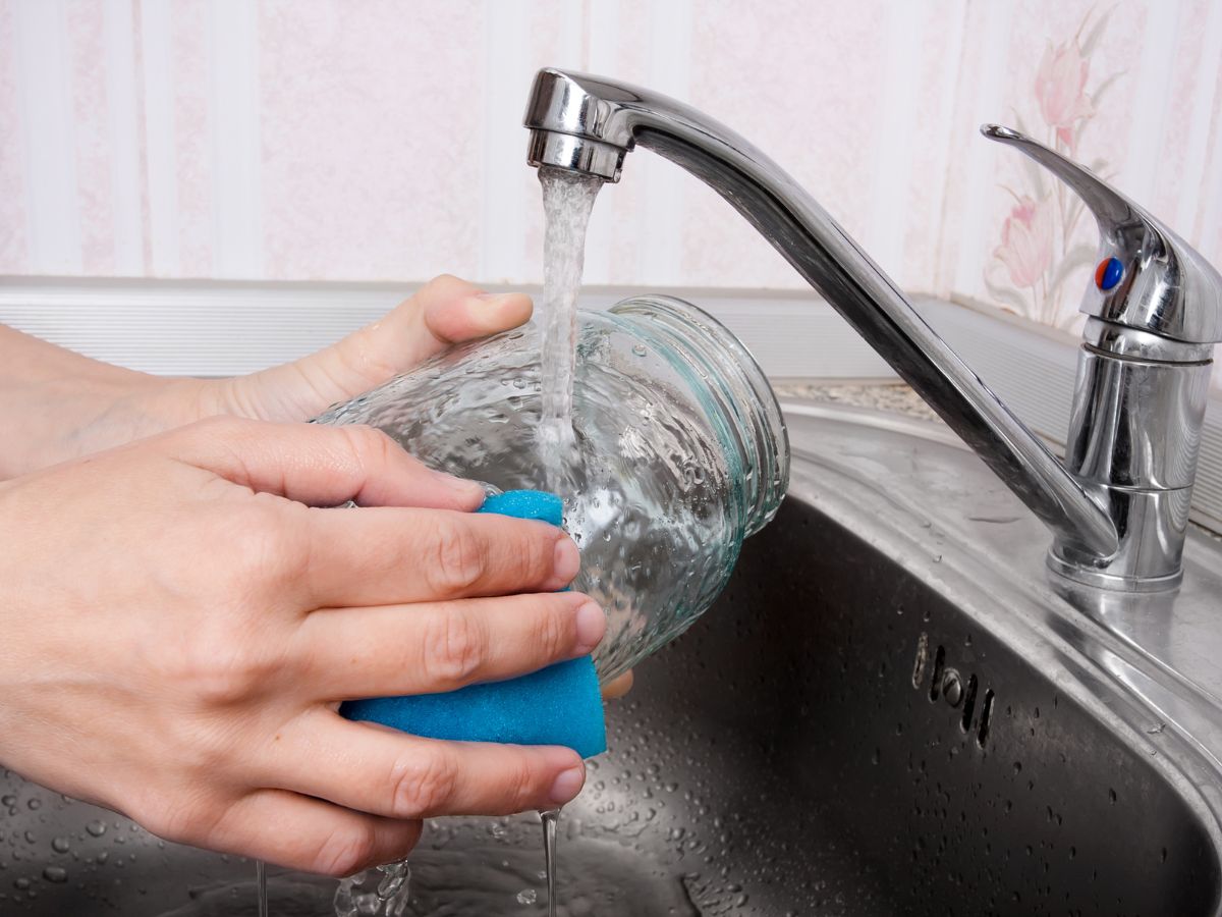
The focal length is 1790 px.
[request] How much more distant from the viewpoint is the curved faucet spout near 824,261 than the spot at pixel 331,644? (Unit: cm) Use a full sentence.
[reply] The curved faucet spout near 824,261 is more remote from the camera than the spot at pixel 331,644 by 9.5 centimetres.
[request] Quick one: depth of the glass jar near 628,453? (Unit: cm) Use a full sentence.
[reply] Measured from the camera, the glass jar near 628,453 is 49.9 centimetres away.
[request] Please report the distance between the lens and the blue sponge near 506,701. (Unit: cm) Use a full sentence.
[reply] In this image, the depth of the blue sponge near 506,701 is roughly 42.9 centimetres.
